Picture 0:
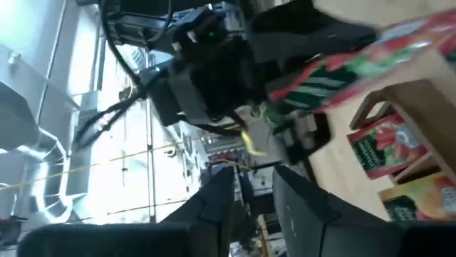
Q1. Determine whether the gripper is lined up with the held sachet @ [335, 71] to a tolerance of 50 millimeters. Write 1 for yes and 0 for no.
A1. 0

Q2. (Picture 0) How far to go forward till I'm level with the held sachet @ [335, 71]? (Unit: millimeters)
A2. 42 millimeters

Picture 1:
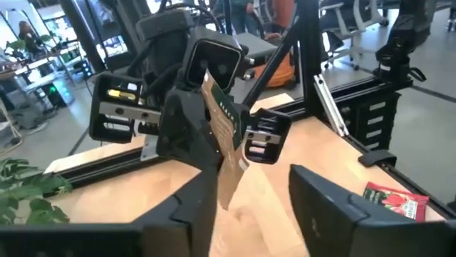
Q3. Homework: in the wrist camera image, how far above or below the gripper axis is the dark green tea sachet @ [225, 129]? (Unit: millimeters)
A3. 11 millimeters up

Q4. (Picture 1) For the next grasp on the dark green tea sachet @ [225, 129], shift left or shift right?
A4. left

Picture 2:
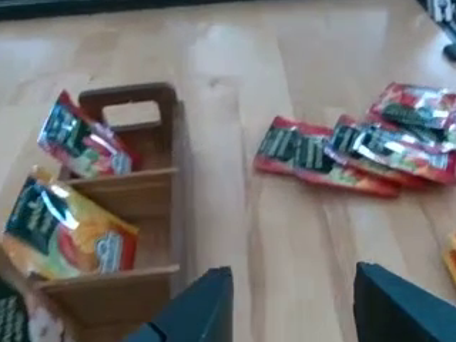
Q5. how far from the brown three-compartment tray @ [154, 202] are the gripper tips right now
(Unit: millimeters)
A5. 194 millimeters

